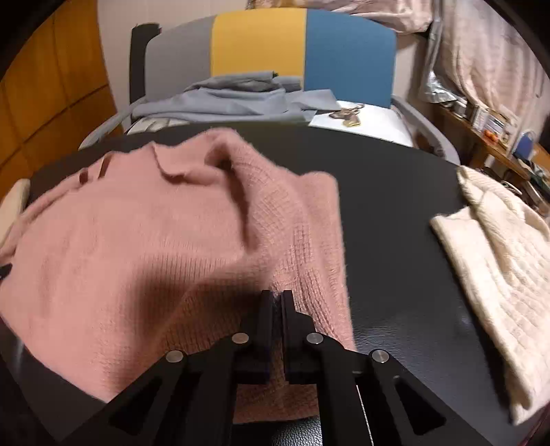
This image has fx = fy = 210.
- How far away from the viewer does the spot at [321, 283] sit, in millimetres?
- 114 mm.
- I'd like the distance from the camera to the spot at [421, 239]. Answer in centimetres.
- 18.0 cm.
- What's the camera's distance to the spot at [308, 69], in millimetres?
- 609 mm.
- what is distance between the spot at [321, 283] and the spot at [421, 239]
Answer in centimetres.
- 14.4 cm.
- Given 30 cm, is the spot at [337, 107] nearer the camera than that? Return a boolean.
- False
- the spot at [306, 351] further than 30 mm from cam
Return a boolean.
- True
